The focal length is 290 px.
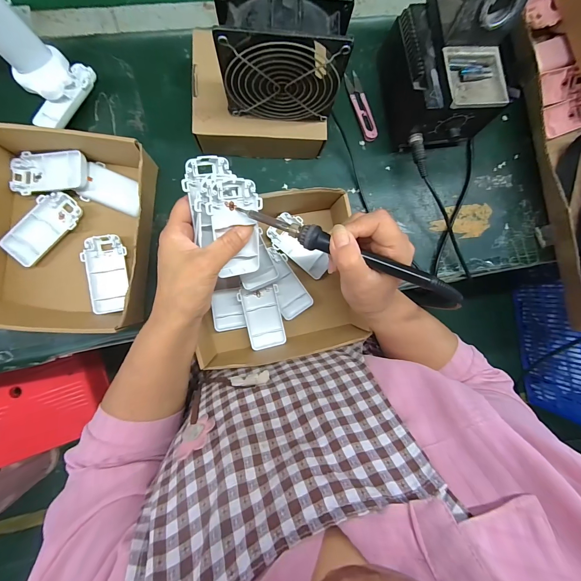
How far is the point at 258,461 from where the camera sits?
9.53 inches

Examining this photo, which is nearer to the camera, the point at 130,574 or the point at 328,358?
the point at 130,574

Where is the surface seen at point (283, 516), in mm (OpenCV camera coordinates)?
(-4, 147, 201)

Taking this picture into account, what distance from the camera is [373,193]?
0.419 m

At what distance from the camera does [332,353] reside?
0.345 meters

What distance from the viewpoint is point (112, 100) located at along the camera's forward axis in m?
0.378

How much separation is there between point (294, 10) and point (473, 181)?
0.346 metres

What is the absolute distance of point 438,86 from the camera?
33.0cm

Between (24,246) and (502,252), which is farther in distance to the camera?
(502,252)

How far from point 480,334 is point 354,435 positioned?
1555mm

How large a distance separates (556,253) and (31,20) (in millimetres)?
790

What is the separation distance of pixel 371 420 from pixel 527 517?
4.24 inches

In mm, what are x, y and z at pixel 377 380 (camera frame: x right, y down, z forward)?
(85, 87, 290)

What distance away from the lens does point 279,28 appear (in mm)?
233

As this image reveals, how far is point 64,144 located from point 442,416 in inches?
19.11

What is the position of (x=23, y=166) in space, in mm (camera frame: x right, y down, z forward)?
(-329, -153, 358)

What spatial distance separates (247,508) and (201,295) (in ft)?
0.546

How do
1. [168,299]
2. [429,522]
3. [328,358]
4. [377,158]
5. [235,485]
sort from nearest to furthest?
[429,522] → [235,485] → [168,299] → [328,358] → [377,158]

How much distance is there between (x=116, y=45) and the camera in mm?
373

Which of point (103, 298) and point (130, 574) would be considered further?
point (103, 298)

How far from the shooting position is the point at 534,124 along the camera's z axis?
417 millimetres

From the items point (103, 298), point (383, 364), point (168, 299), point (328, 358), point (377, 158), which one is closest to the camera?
point (168, 299)

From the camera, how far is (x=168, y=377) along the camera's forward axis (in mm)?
302
